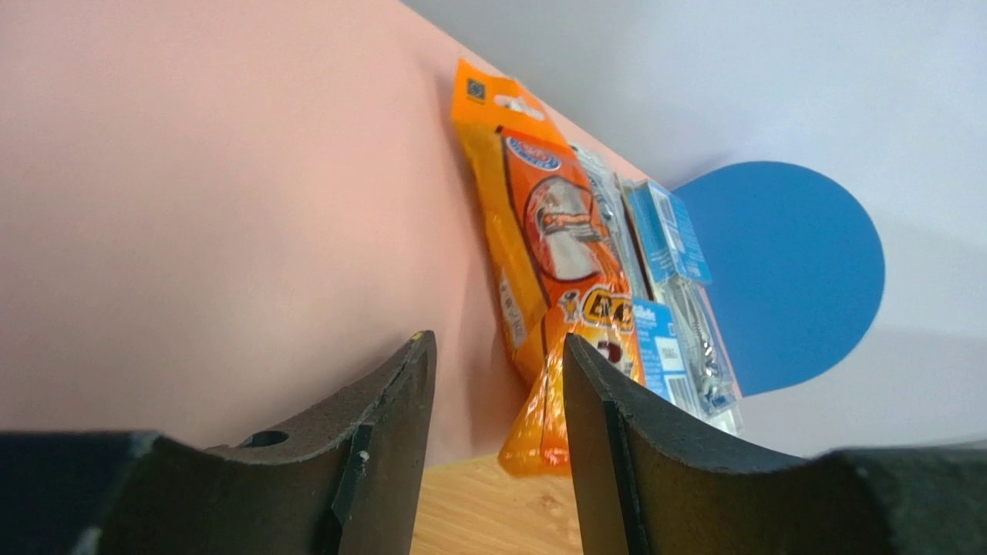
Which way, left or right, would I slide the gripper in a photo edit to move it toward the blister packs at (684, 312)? right
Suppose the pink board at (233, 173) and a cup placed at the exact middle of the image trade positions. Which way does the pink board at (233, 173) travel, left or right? right
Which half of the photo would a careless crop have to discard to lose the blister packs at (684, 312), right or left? right
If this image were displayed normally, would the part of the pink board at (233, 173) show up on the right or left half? left
